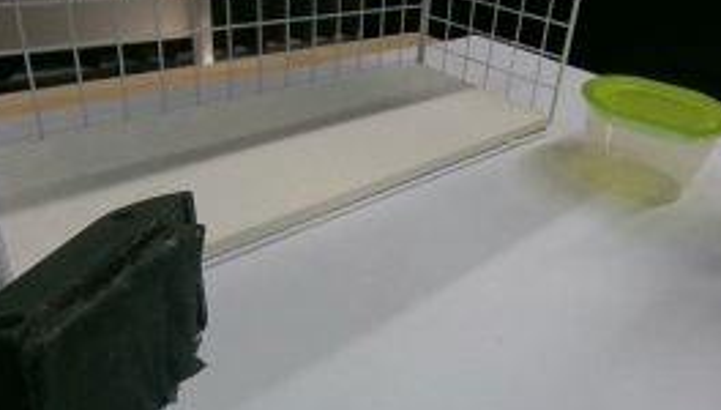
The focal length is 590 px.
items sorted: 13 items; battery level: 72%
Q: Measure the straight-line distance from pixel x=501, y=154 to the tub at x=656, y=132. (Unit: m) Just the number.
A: 0.116
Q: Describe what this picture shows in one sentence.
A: A wire rack with a pale flat base stands on a white surface, with a lidded plastic container to its right and a dark gripper part at the lower left.
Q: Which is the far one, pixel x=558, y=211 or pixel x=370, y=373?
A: pixel x=558, y=211
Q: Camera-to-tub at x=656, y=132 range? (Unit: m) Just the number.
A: 0.366
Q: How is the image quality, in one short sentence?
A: The image is a bit soft and grainy, with a dark background.
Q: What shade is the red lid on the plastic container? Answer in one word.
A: Green
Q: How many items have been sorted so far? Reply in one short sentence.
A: 13 items have been sorted so far.
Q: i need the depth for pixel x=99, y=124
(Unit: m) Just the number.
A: 0.420
